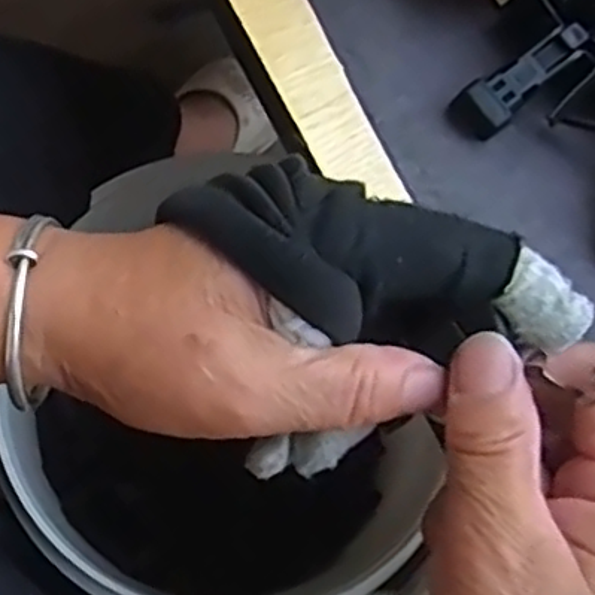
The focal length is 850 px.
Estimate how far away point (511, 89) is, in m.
0.312
